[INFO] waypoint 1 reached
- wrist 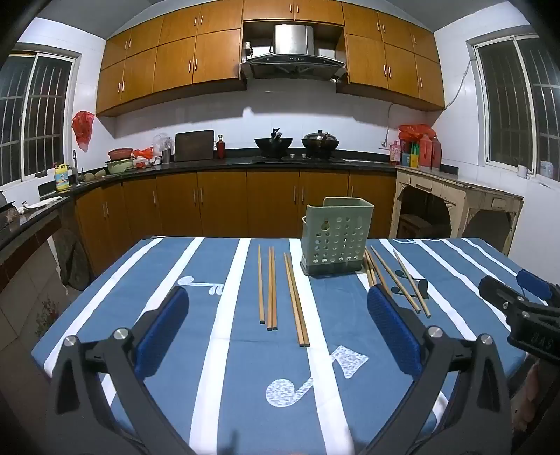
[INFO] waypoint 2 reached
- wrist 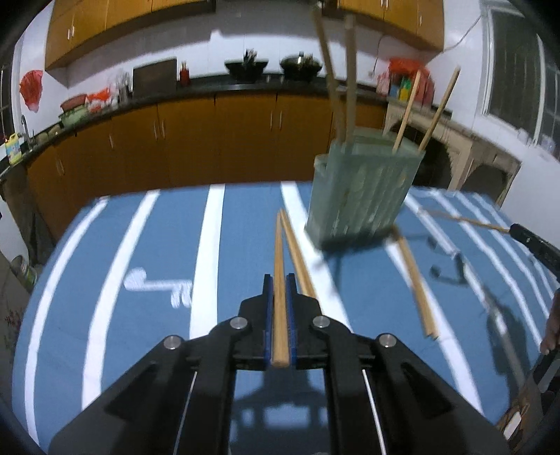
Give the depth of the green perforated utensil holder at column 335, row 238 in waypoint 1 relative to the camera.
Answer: The camera depth at the green perforated utensil holder at column 335, row 238 in waypoint 1 is 0.39 metres.
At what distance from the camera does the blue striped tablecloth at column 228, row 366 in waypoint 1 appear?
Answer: Relative to the camera, the blue striped tablecloth at column 228, row 366 in waypoint 1 sits at a depth of 0.22 metres.
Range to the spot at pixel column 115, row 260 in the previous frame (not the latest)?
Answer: The spot at pixel column 115, row 260 in the previous frame (not the latest) lies at roughly 1.39 metres from the camera.
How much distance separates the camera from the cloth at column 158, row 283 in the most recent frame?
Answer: Judging by eye, the cloth at column 158, row 283 in the most recent frame is 0.22 metres from the camera.
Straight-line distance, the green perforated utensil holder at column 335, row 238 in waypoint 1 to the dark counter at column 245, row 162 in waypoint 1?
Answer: The vector from the green perforated utensil holder at column 335, row 238 in waypoint 1 to the dark counter at column 245, row 162 in waypoint 1 has a length of 1.28 metres.
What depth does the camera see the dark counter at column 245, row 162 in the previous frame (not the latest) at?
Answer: Looking through the camera, the dark counter at column 245, row 162 in the previous frame (not the latest) is about 1.51 metres away.
